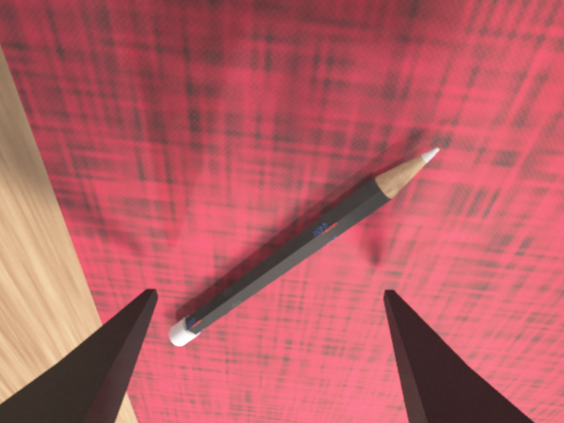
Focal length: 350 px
Q1. Quick one: depth of the spot at pixel x=339, y=318, in centimeters? Just the number.
A1. 13

Q2. How far is it from the pencil @ x=301, y=246 over to the spot at pixel x=423, y=46, in centimeters? Just the number.
A2. 6

Q3. need distance the spot at pixel x=262, y=242 to the spot at pixel x=356, y=74
In centimeters, please. Just the number.
A3. 6

Q4. the spot at pixel x=262, y=242 further than 20 cm from cam
A4. Nope.

Q5. Let me check the distance from the spot at pixel x=171, y=9 to the spot at pixel x=326, y=84. In centimeters, please. Just the number.
A5. 4

Q6. what is distance of the pencil @ x=301, y=246 to the camera
In centimeters, please. Just the number.
A6. 10

Q7. How far does the spot at pixel x=357, y=361 lie from the point of view of this shot, in centimeters? Just the number.
A7. 15

Q8. How far are the spot at pixel x=339, y=318 and the spot at pixel x=357, y=361 from each other, in centimeters? Just the number.
A8. 3

